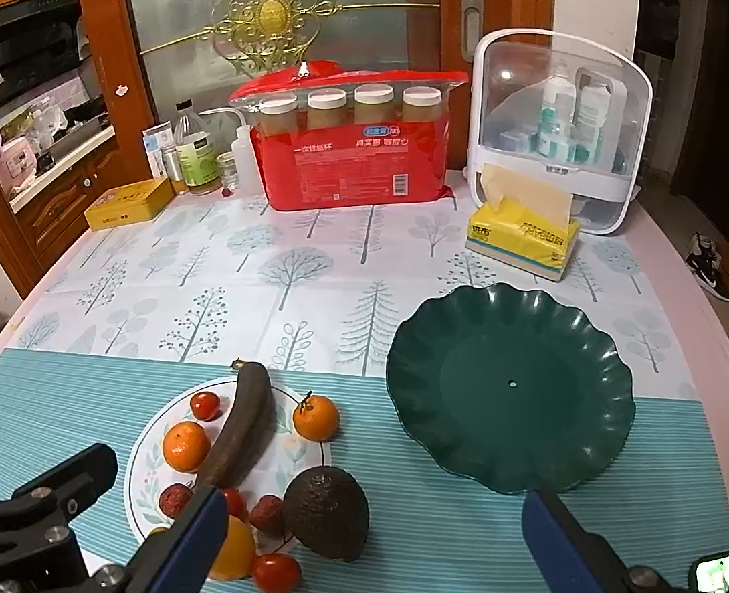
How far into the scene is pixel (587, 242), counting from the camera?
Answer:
around 548 mm
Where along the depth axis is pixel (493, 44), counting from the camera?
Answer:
around 457 mm
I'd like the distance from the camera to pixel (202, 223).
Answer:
around 658 mm
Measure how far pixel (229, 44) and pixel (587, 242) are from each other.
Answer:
around 728 mm
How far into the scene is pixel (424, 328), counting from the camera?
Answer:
around 405 mm
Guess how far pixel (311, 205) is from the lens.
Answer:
around 638 mm
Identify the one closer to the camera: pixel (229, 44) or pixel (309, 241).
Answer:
pixel (309, 241)
